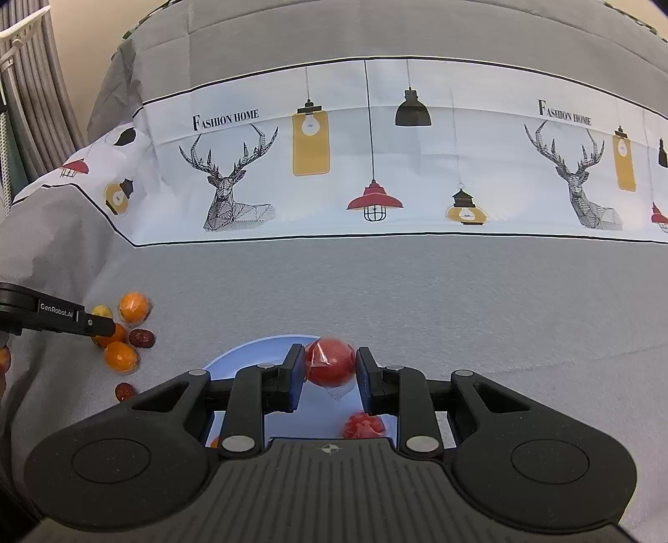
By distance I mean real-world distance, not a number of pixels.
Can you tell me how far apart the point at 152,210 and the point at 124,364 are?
34.9cm

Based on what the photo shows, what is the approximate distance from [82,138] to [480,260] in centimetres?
117.0

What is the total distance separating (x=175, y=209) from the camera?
1.705ft

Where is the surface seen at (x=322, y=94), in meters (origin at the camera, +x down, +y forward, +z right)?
(-0.303, 0.451, -0.014)

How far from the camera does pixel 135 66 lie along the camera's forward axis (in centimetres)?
42.8

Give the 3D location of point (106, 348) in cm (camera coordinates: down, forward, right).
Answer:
(7.9, 28.1, -25.3)

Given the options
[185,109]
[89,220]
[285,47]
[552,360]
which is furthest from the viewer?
[185,109]

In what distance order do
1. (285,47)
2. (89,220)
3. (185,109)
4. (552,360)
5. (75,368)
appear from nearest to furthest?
(552,360)
(75,368)
(89,220)
(285,47)
(185,109)

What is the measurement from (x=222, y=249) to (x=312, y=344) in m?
0.33

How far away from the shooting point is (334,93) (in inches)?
17.61

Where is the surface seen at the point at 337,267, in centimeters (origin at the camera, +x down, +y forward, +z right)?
(-1.3, 37.9, 0.8)

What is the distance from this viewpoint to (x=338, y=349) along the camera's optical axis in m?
0.14

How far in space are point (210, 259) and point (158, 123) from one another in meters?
0.33

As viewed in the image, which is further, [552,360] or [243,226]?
[243,226]

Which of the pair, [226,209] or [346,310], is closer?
[346,310]

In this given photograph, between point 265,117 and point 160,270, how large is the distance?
306 millimetres

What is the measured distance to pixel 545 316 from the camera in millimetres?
282

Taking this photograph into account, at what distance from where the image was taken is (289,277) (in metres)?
0.38

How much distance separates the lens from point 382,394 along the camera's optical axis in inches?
3.68

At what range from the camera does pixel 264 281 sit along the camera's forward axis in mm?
376

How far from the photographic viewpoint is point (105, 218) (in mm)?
417

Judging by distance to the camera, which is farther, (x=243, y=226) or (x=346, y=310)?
(x=243, y=226)

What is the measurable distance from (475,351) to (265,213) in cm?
36.2
